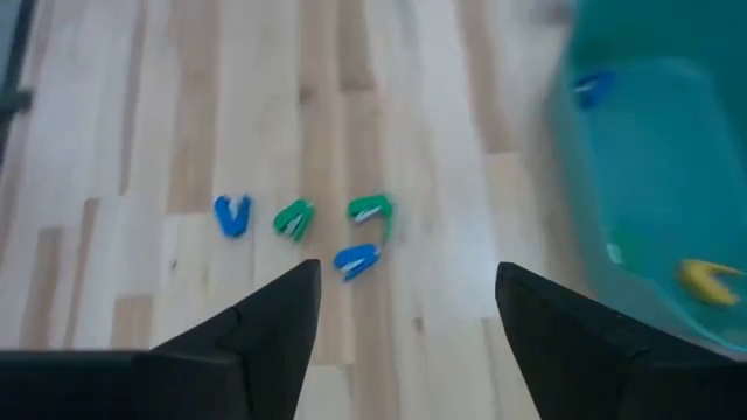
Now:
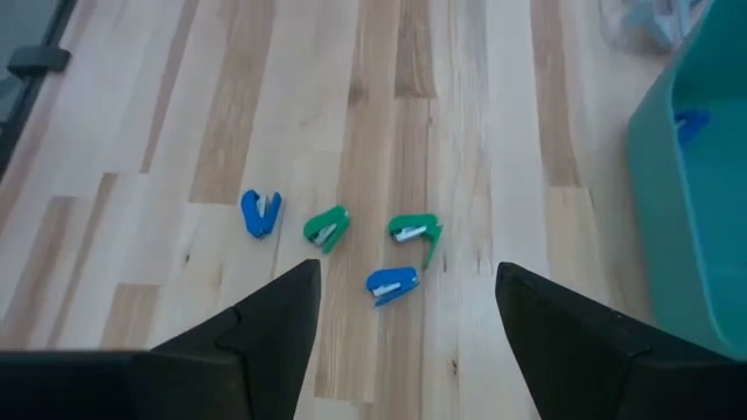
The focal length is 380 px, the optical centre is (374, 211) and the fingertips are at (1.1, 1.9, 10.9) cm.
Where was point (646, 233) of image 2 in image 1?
[568, 186]
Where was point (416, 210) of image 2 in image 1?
[370, 193]
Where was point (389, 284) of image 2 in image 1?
[355, 260]
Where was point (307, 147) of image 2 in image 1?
[267, 150]
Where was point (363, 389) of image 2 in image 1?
[344, 352]
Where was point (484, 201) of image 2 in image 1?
[430, 175]
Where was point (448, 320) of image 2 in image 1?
[410, 283]
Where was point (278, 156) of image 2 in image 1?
[242, 162]
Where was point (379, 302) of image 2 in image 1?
[348, 277]
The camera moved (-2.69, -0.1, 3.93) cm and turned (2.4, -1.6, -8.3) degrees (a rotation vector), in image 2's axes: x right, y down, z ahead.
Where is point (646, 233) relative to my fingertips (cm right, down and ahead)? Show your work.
In image 1: (568, 186)
Lens distortion: small
With the camera's turn undone = (568, 186) rotated by (-2.4, 1.6, 8.3) degrees = (582, 231)
Parallax in x = 582 − 646 = -64 px
Pixels from centre = 582 − 374 = 208 px
Depth = (focal length × move right − pixels from centre × move ahead) / parallax = (380 × (-2.69) − 208 × 3.93) / (-64) = (-1022.2 − 817.44) / (-64) = -1839.64 / (-64) = 28.7 cm
Right of the camera ≈ 20.7 cm
Down from the camera ≈ 1.7 cm
Offset = (right, down, depth) − fingertips = (20.7, 1.7, 28.7) − (1.1, 1.9, 10.9) = (19.6, -0.2, 17.8) cm
Between the fingers? no
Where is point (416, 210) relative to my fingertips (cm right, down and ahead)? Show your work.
In image 1: (370, 193)
Lens distortion: small
With the camera's turn undone = (370, 193) rotated by (-2.4, 1.6, 8.3) degrees = (382, 209)
Parallax in x = 382 − 416 = -34 px
Pixels from centre = 382 − 374 = 8 px
Depth = (focal length × move right − pixels from centre × move ahead) / parallax = (380 × (-2.69) − 8 × 3.93) / (-34) = (-1022.2 − 31.44) / (-34) = -1053.64 / (-34) = 31.0 cm
Right of the camera = (x − centre x) × depth / focal length = (416 − 374) × 31.0 / 380 = 3.4 cm
Down from the camera = (y − centre y) × depth / focal length = (210 − 211) × 31.0 / 380 = -0.1 cm
Offset = (right, down, depth) − fingertips = (3.4, -0.1, 31.0) − (1.1, 1.9, 10.9) = (2.3, -2.0, 20.1) cm
Between the fingers? no
